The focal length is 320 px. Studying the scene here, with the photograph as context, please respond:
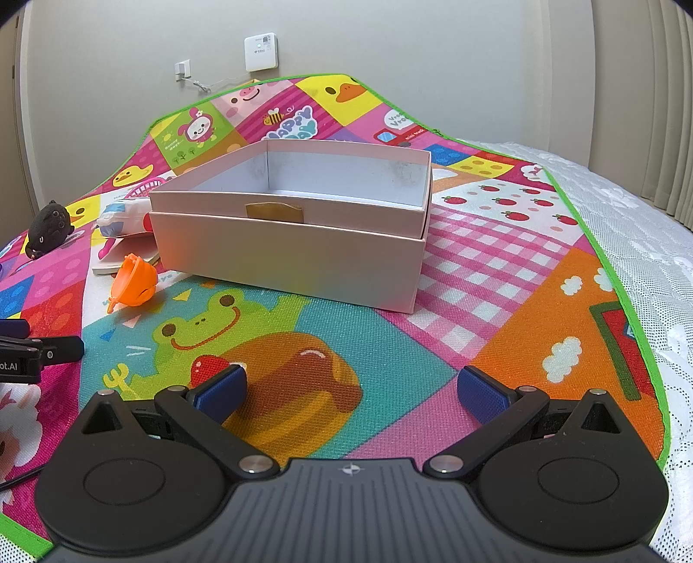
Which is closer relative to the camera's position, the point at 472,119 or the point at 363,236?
the point at 363,236

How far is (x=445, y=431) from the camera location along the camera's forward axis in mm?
123

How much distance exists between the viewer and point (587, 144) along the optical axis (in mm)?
984

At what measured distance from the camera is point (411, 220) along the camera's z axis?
17.3cm

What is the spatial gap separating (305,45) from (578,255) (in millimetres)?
1264

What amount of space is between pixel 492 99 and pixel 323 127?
0.790 metres

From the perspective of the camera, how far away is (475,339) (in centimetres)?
17.2

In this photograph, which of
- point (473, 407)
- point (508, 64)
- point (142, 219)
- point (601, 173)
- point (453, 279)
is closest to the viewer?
point (473, 407)

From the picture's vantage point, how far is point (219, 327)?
18.9cm

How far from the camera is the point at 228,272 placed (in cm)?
21.9

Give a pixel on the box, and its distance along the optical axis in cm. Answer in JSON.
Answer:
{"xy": [286, 256], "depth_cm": 19.9}

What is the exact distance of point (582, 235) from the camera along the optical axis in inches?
10.84

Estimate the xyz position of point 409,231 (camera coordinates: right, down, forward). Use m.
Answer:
(0.032, -0.034, 0.176)

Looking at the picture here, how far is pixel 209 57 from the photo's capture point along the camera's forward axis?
1.022 m

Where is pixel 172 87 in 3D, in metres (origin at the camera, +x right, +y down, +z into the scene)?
(-0.827, -0.942, 1.099)

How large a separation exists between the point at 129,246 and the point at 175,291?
140 millimetres

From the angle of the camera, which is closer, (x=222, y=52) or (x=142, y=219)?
(x=142, y=219)

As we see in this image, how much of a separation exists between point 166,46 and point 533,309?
1.695m
